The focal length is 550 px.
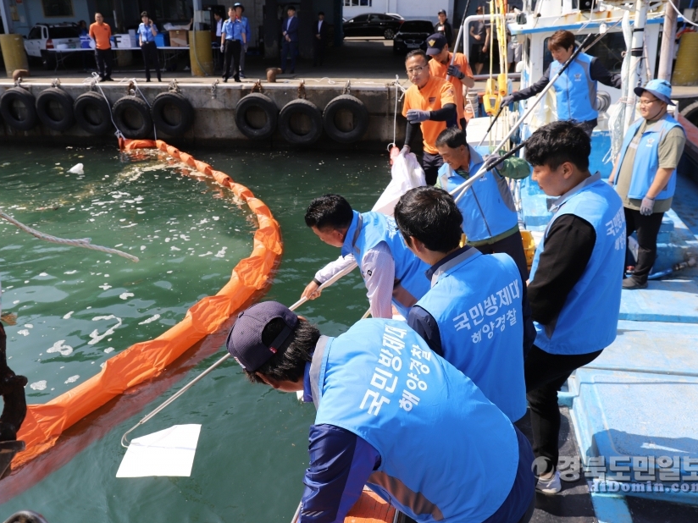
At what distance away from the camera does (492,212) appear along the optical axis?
3561mm

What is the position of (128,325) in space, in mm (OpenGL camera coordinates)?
(-2137, -620, -5355)

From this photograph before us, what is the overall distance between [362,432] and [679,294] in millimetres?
3911

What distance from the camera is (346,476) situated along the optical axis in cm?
134

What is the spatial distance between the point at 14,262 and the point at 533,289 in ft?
21.5

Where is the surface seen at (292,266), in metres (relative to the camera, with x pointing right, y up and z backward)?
(-0.67, -0.06, -6.56)

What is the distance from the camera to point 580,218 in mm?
2161

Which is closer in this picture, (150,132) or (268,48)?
(150,132)

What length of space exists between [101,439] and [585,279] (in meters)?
3.39

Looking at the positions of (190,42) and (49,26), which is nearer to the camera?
(190,42)

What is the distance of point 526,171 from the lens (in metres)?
3.84

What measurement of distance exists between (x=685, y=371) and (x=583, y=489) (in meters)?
1.15

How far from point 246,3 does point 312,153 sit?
36.6 feet

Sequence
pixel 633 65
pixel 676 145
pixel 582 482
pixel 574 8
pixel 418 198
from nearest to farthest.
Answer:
pixel 418 198, pixel 582 482, pixel 676 145, pixel 633 65, pixel 574 8

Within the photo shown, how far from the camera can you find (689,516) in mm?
2383

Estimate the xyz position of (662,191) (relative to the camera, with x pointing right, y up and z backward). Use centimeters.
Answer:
(231, 52, -407)

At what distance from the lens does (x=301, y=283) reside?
6110mm

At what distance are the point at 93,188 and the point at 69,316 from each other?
202 inches

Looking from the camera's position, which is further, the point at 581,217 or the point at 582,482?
the point at 582,482

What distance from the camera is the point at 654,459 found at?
8.29 ft

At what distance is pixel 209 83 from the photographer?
44.1ft

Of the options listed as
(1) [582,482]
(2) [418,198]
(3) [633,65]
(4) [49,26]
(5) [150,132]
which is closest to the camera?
(2) [418,198]

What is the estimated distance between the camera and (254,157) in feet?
40.6
